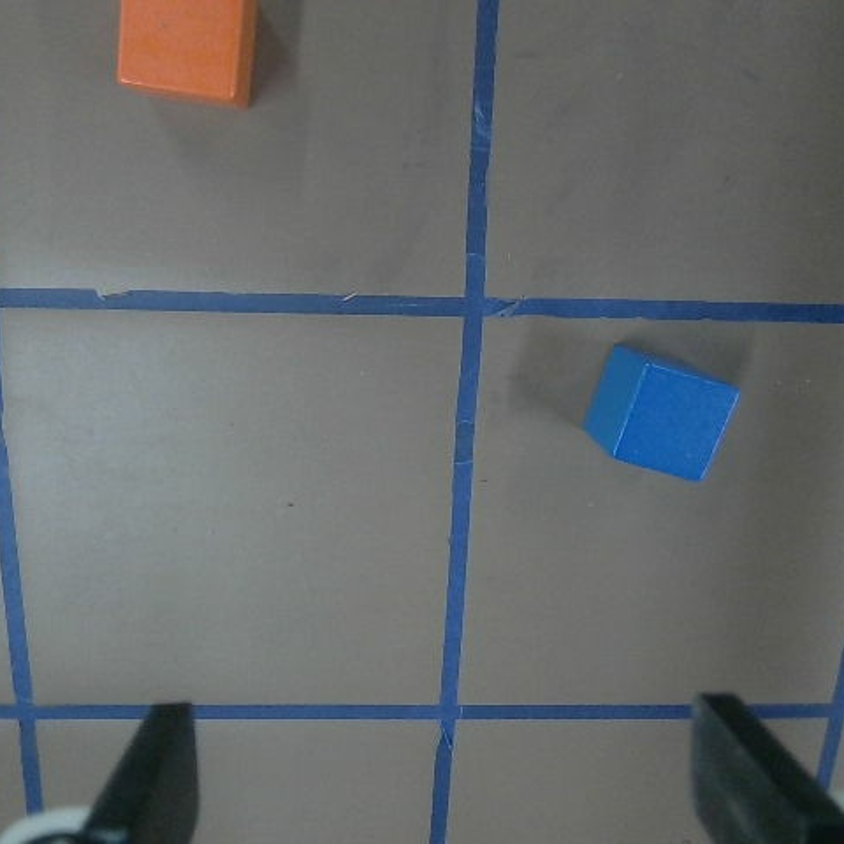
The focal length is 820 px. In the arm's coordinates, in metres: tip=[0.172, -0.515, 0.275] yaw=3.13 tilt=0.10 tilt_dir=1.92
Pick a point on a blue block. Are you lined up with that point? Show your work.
Blue block: pixel (662, 414)
Where the gripper would land: (382, 424)
Offset right in the picture ≈ 0.130 m
Offset up in the picture ≈ 0.012 m
Picture right, in the arm's axes = (cos(yaw), sin(yaw)) = (cos(3.13), sin(3.13)) = (-1.000, 0.012)
Picture up, in the arm's axes = (-sin(yaw), cos(yaw)) = (-0.012, -1.000)
Move = offset right × picture right + offset up × picture up = 0.130 × (-1.000, 0.012) + 0.012 × (-0.012, -1.000) = (-0.130, -0.010) m
Goal = tip + move = (0.172, -0.515) + (-0.130, -0.010) = (0.042, -0.525) m
Distance to move = √((-0.130)² + (-0.010)²) = 0.130 m
Lined up (within 0.02 m)? 0.130 ≥ 0.02, so no
